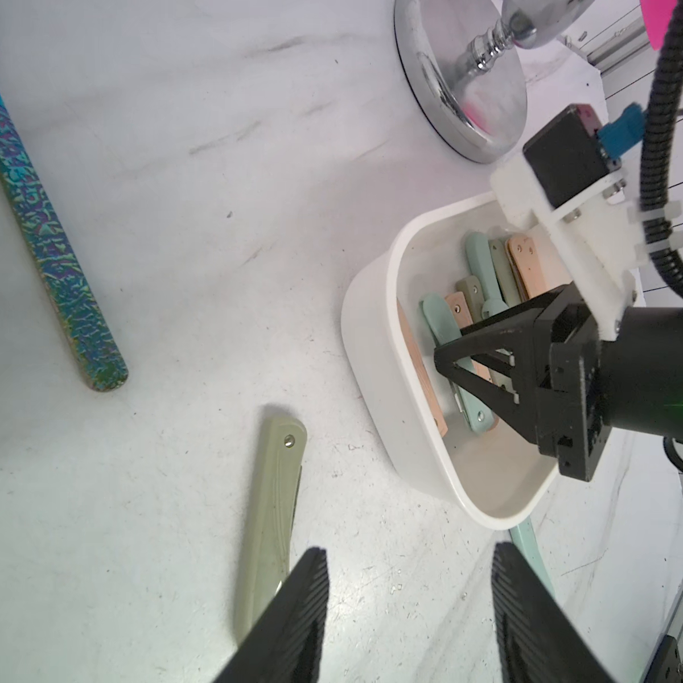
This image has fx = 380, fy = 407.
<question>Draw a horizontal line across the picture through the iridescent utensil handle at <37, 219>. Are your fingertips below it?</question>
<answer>Yes.</answer>
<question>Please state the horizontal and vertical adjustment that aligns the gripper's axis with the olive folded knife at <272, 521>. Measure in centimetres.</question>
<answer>The in-plane displacement from the gripper axis to the olive folded knife at <272, 521> amounts to 6 centimetres left and 6 centimetres down.</answer>
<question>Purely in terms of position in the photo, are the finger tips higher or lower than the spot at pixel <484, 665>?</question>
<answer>The finger tips are higher in the photo.</answer>
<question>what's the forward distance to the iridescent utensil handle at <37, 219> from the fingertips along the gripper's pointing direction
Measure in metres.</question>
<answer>Looks like 0.08 metres.</answer>
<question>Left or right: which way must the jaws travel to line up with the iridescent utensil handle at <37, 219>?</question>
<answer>Looks like left.</answer>
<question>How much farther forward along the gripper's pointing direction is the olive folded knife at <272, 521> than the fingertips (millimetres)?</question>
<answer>The olive folded knife at <272, 521> is 61 millimetres ahead.</answer>
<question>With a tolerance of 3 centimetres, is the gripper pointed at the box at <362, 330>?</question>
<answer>yes</answer>
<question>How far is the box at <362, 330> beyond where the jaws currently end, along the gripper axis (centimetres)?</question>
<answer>About 11 centimetres along the axis.</answer>
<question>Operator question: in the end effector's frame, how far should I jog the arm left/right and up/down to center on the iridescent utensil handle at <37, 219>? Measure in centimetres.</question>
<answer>To center the iridescent utensil handle at <37, 219> on the tool axis, the gripper moves 13 centimetres left and 6 centimetres up.</answer>
